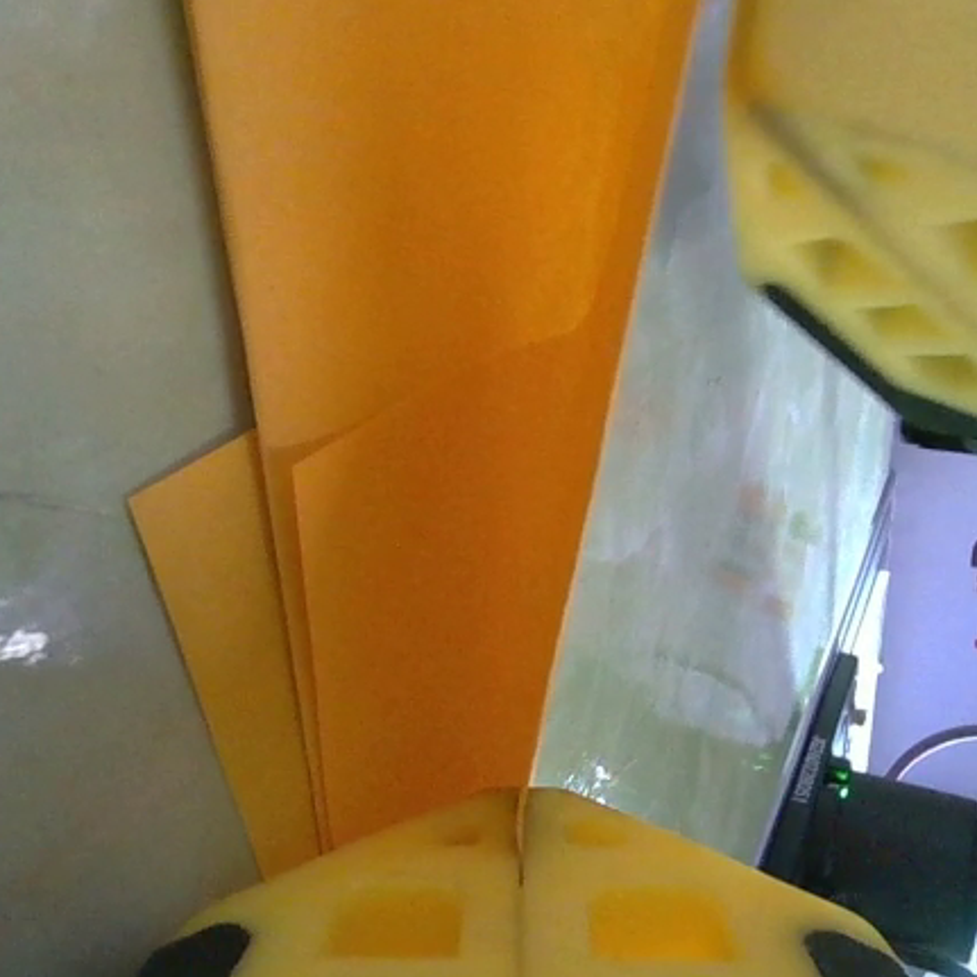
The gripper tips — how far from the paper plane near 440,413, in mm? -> 40
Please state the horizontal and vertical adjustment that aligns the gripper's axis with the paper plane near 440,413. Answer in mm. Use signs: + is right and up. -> [-8, 38]
